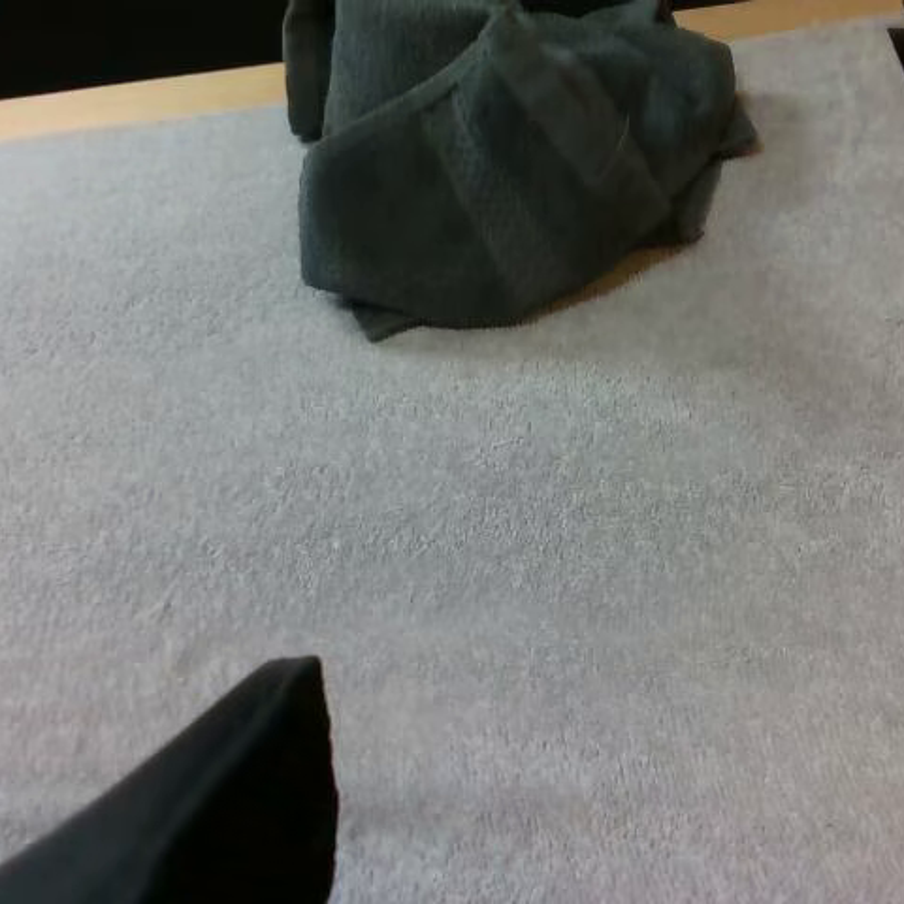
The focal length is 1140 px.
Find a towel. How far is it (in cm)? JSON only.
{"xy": [507, 161], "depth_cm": 49.3}
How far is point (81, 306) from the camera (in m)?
0.59
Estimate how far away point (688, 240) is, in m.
0.55
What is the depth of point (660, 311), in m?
0.52
